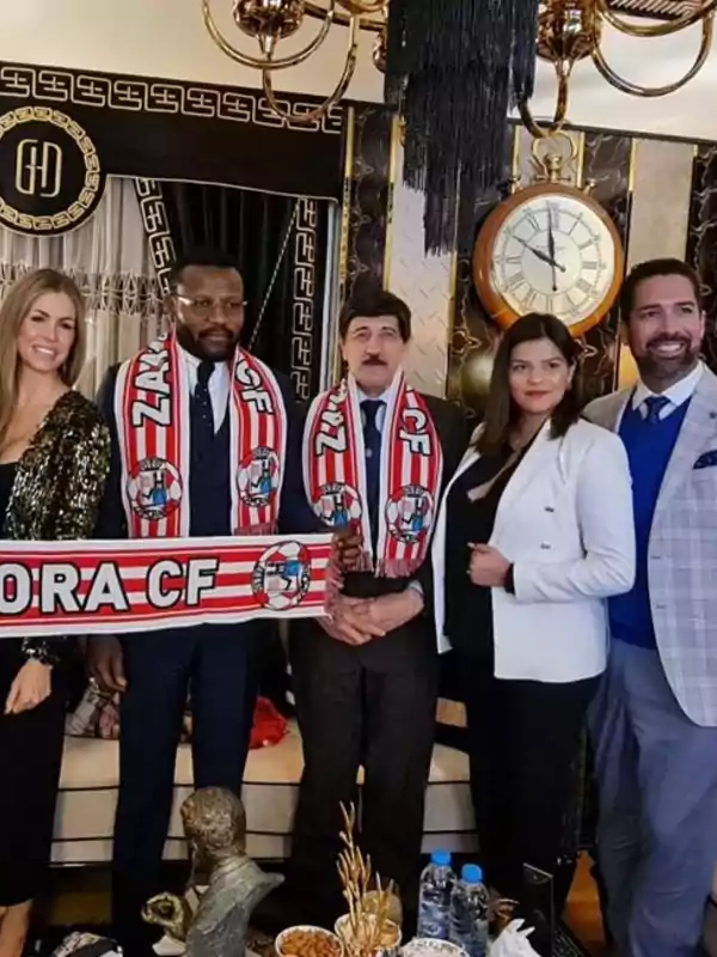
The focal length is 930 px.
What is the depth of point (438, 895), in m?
1.871
